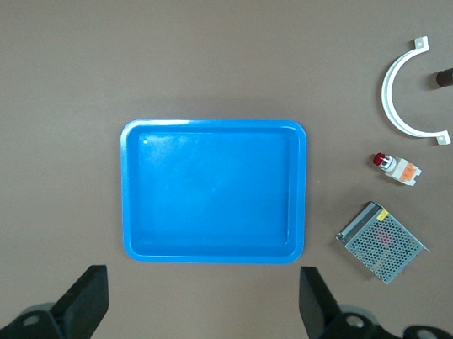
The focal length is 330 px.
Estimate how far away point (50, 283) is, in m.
0.64
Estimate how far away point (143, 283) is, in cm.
63.8
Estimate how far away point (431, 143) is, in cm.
60.7
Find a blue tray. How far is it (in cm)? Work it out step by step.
Position in the image: (215, 188)
Opposite edges: (122, 191), (304, 191)
Size in pixels = 304 - 122 = 182 px
Physical size ≈ 33.1 cm
Distance = focal length * physical size / size in pixels = 330 * 33.1 / 182 = 60.0 cm
